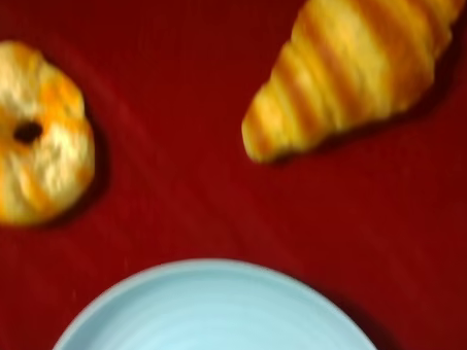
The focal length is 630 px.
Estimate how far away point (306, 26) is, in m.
0.34
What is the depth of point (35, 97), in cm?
39.2
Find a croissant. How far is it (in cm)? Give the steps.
Pixel: (363, 50)
Endpoints: (291, 35), (416, 101)
Span in pixels = √((416 - 291)² + (101 - 35)²) = 141 px
Real span ≈ 7.8 cm
Distance = focal length · real span / span in pixels = 630 · 7.8 / 141 = 34.9 cm
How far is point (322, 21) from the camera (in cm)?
33.5
